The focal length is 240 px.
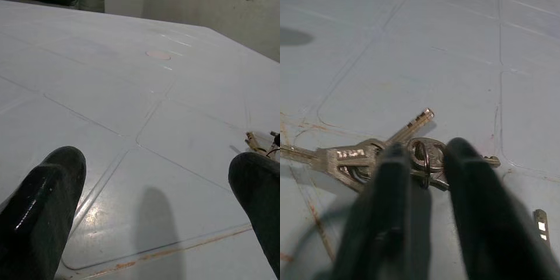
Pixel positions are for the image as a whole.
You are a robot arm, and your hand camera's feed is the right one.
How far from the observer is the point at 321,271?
84 mm

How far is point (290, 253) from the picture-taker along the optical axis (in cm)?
8.5

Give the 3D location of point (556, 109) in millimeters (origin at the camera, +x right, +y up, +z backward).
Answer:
(105, 24, -186)

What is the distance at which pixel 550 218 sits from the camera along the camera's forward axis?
0.122m

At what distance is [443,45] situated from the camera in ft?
0.638

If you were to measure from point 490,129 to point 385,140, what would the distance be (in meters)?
0.067

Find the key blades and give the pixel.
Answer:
(294,152)

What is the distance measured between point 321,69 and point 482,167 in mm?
113

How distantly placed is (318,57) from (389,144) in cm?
7.5

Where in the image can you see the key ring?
(424, 152)

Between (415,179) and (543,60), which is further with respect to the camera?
(543,60)

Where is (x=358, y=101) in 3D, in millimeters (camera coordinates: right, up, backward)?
(-35, 22, -134)

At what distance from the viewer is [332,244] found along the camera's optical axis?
0.090 m

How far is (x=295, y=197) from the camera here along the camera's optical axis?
0.315 ft

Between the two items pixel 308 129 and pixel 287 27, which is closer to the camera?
pixel 308 129

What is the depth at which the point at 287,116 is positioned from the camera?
0.116 m

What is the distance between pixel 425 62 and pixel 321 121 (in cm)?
8.9

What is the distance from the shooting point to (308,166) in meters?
0.105

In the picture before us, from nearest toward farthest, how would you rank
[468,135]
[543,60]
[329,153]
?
[329,153] < [468,135] < [543,60]
